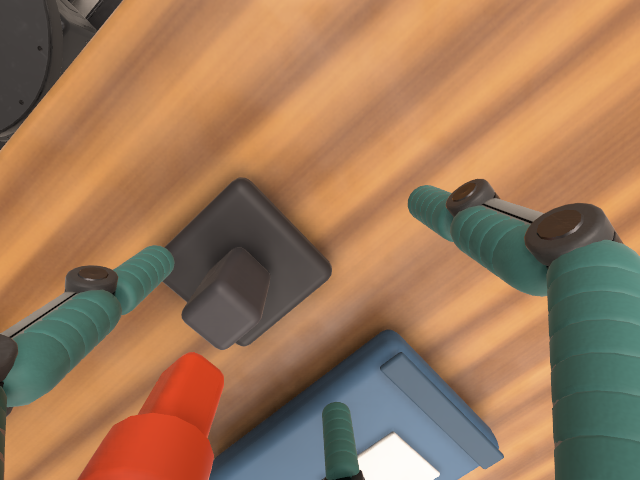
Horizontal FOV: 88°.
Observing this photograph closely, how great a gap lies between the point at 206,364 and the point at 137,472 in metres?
0.040

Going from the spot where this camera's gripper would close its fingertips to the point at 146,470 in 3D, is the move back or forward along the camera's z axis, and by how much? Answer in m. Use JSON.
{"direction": "back", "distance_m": 0.096}

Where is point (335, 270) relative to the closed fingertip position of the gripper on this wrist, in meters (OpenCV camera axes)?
(0.016, -0.010, 0.049)

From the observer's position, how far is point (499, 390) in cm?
25.1

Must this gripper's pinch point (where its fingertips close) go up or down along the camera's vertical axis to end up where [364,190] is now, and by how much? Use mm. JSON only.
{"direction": "up", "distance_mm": 59}

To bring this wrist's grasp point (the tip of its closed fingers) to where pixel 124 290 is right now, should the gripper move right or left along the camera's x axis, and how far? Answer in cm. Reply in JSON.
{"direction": "left", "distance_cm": 6.3}

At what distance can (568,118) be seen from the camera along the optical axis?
0.189 metres

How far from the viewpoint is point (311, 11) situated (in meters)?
0.168

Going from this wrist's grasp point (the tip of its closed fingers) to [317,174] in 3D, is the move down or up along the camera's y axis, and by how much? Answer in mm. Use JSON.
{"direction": "up", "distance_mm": 67}

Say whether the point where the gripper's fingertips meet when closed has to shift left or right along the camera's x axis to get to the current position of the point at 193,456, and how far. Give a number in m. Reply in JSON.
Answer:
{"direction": "left", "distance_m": 0.023}

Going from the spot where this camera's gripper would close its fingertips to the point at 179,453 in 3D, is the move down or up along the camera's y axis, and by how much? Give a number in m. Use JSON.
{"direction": "down", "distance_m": 0.019}

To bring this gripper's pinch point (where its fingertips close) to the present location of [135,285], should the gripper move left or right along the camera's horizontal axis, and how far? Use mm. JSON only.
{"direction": "left", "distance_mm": 61}

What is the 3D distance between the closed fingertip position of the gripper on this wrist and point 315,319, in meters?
0.065

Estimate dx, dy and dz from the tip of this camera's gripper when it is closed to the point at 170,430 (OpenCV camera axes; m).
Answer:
(-0.029, 0.015, -0.086)

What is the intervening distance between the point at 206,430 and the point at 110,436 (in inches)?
0.92

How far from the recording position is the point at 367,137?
188mm

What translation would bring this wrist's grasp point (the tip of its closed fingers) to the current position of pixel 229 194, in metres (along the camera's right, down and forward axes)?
(-0.042, -0.054, 0.014)

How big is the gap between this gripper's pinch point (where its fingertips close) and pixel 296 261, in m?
0.033

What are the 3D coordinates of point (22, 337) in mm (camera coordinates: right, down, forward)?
(-74, 24, 83)

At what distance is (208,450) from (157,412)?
16 millimetres
